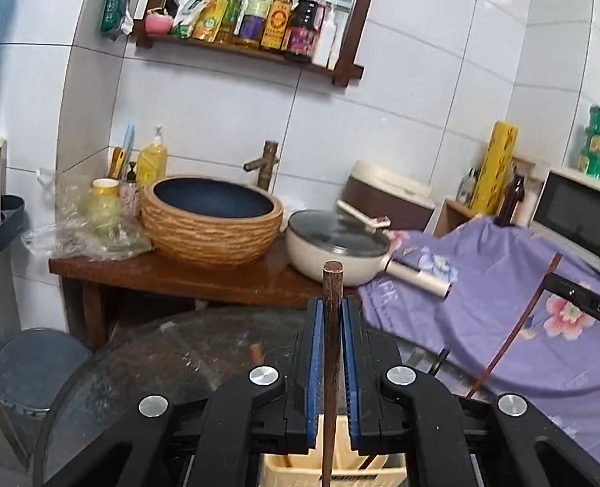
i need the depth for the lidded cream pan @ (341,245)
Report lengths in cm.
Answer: It's 87.6 centimeters away.
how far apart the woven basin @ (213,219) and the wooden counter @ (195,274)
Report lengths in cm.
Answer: I'd say 14.5 centimeters.
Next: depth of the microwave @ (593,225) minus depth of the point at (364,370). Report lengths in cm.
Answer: That's about 70.0 centimeters.
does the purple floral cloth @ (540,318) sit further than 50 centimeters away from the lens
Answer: yes
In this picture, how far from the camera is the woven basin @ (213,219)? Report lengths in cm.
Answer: Around 78.7 centimeters.
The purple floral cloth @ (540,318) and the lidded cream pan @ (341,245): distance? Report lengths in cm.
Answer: About 58.8 centimeters.
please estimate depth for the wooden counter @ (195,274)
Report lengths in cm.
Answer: The depth is 82.9 centimeters.
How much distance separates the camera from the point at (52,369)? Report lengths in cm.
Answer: About 70.3 centimeters from the camera.
